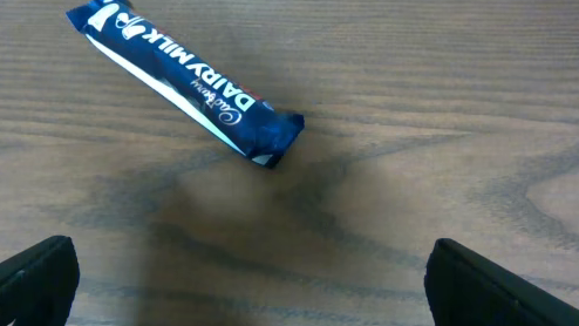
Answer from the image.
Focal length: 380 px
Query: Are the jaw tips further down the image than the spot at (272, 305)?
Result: No.
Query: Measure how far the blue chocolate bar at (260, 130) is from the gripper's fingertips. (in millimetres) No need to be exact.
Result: The separation between the fingertips and the blue chocolate bar at (260, 130) measures 100 millimeters.
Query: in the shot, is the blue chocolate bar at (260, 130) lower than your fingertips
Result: No.
